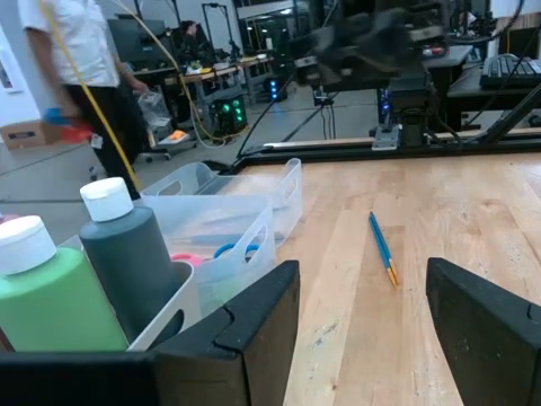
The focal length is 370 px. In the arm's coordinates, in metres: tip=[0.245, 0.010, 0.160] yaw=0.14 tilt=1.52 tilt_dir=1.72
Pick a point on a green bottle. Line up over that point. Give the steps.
Green bottle: pixel (44, 297)
Spot straight below the gripper: below the picture
Gap right in the picture ≈ -0.166 m
Gap up in the picture ≈ 0.064 m
Picture right, in the arm's axes = (cos(yaw), sin(yaw)) = (cos(0.14), sin(0.14)) = (0.990, 0.140)
Picture up, in the arm's axes = (-sin(yaw), cos(yaw)) = (-0.140, 0.990)
Move = gap right × picture right + gap up × picture up = -0.166 × (0.990, 0.140) + 0.064 × (-0.140, 0.990) = (-0.173, 0.040) m
Goal = tip + move = (0.245, 0.010) + (-0.173, 0.040) = (0.072, 0.050) m
Distance to move = √((-0.173)² + 0.040²) = 0.178 m
Already lined up (within 0.02 m)? 0.178 ≥ 0.02, so no
